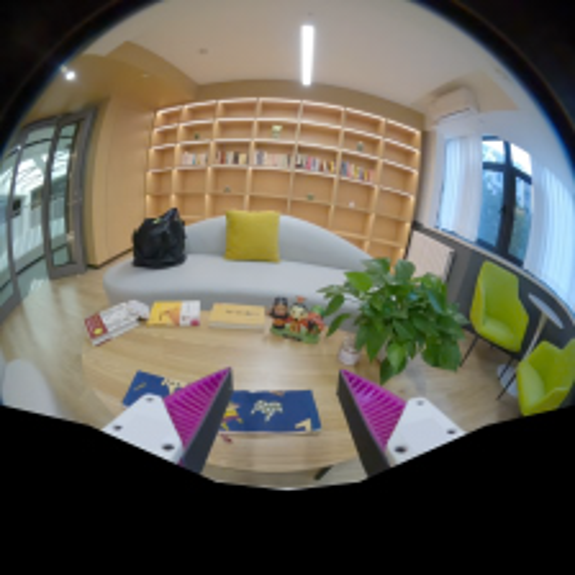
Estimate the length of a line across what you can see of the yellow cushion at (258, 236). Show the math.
Actual span: about 37.6 cm
Edges: (227, 236), (278, 236)
Span in pixels = 278 - 227 = 51 px
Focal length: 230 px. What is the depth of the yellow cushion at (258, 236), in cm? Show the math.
Depth = focal length * actual span / span in pixels = 230 * 37.6 / 51 = 169.6 cm
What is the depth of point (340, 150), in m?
2.447
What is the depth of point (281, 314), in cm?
76.7
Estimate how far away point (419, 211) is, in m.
2.704
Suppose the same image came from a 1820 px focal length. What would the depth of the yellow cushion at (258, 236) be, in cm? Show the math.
Depth = focal length * actual span / span in pixels = 1820 * 37.6 / 51 = 1341.8 cm
